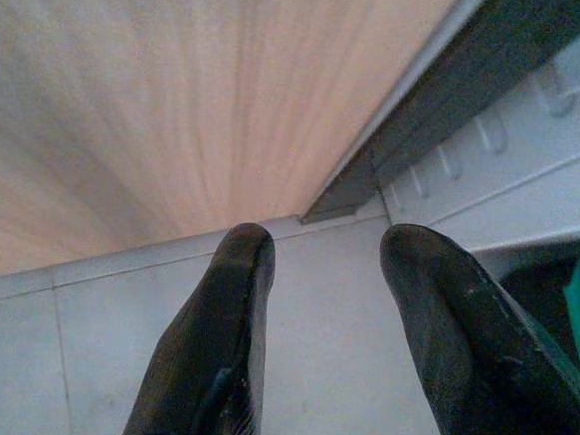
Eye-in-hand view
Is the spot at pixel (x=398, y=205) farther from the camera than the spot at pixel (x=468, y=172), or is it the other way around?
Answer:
the spot at pixel (x=398, y=205)
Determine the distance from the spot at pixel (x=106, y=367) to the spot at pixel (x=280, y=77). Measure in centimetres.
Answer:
55.3 centimeters
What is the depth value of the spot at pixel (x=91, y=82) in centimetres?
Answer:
22.8 centimeters
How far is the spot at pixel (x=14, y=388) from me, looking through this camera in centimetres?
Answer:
58.9 centimeters
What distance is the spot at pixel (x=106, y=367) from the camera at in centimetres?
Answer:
61.9 centimeters
